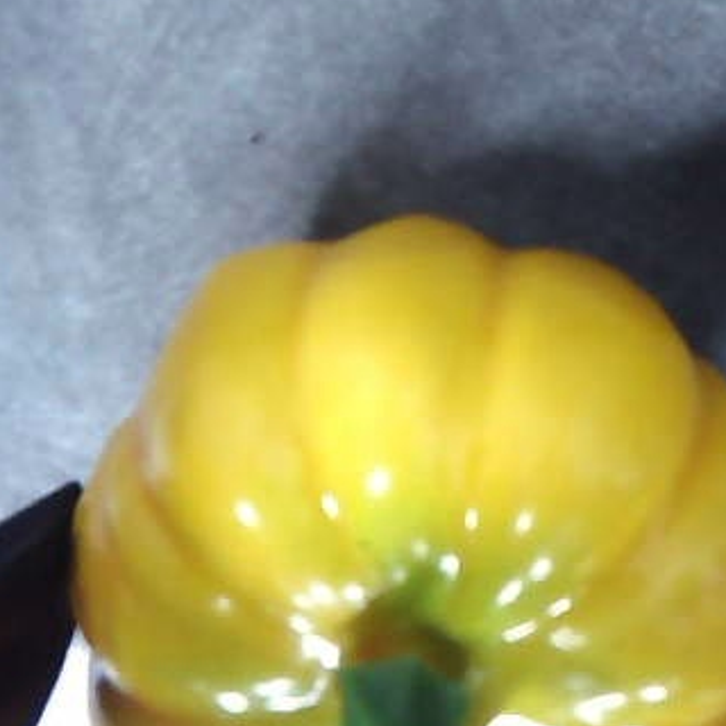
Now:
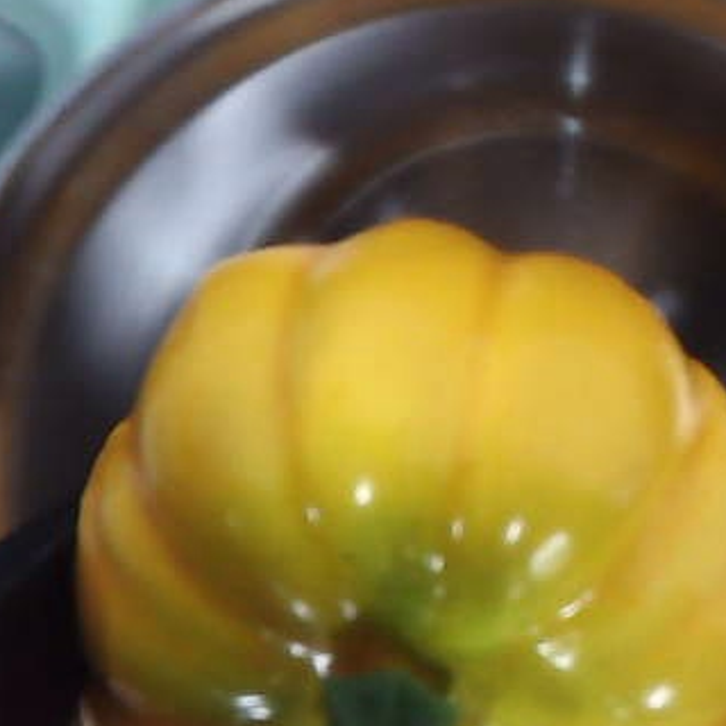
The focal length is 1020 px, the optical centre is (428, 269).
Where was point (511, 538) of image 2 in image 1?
moved
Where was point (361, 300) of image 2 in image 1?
moved
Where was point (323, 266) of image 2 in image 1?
moved
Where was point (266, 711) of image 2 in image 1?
moved
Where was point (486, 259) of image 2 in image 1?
moved
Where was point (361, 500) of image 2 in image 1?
moved
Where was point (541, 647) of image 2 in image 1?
moved
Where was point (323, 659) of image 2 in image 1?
moved
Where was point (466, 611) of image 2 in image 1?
moved
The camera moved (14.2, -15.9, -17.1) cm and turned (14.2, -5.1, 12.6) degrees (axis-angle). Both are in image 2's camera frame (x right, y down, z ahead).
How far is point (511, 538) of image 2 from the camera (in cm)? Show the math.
Same point in image 1: it moved, so can't triangulate
Depth ≈ 7.8 cm
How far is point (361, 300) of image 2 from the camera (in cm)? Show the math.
Same point in image 1: it moved, so can't triangulate
Depth ≈ 8.8 cm
